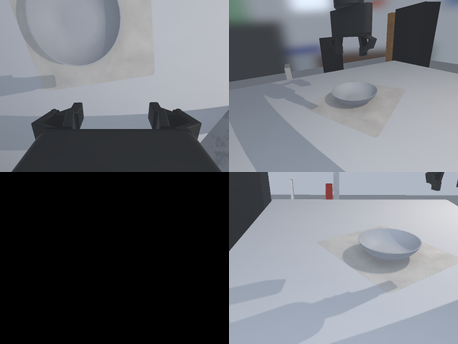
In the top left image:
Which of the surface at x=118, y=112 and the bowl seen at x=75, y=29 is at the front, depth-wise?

bowl seen at x=75, y=29

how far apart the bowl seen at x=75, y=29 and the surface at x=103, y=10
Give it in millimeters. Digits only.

73

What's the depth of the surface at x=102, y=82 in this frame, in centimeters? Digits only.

35.0

